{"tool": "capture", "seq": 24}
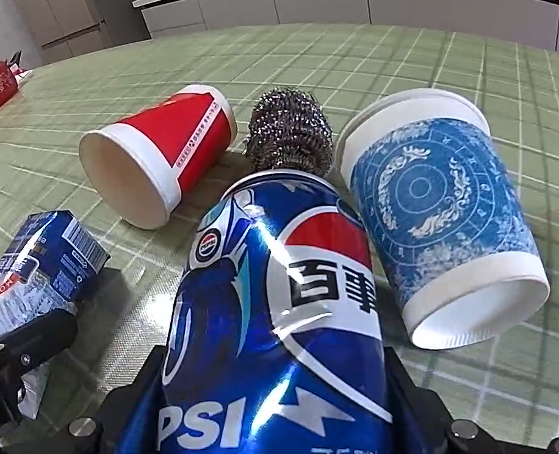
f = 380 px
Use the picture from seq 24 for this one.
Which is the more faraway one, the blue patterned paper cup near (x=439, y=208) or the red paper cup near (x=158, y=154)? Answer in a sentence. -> Checking the blue patterned paper cup near (x=439, y=208) against the red paper cup near (x=158, y=154), the farther from the camera turns out to be the red paper cup.
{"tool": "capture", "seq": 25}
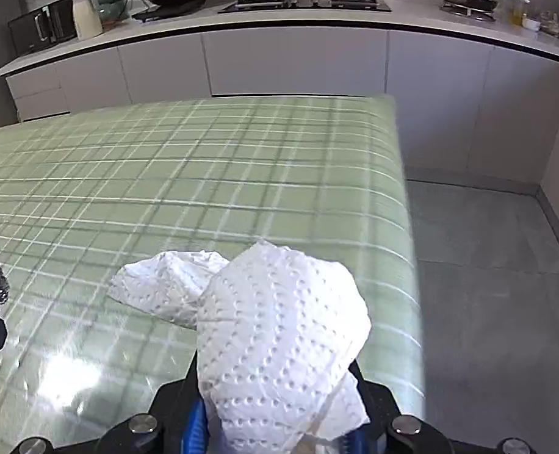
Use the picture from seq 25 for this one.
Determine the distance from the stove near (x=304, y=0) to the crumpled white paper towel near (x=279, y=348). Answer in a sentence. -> distance from the stove near (x=304, y=0) to the crumpled white paper towel near (x=279, y=348) is roughly 175cm
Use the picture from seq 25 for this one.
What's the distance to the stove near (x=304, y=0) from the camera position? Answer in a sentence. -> The depth of the stove near (x=304, y=0) is 147cm.
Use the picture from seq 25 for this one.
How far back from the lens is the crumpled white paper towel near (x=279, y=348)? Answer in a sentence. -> The camera is separated from the crumpled white paper towel near (x=279, y=348) by 8cm.
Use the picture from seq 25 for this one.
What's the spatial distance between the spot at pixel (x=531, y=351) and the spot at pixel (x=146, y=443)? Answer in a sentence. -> A string stretched from the spot at pixel (x=531, y=351) to the spot at pixel (x=146, y=443) would measure 138cm.
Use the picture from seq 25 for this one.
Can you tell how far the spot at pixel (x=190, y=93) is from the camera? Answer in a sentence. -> The spot at pixel (x=190, y=93) is at a depth of 163cm.
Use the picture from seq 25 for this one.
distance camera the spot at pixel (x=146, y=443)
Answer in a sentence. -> The spot at pixel (x=146, y=443) sits 7cm from the camera.
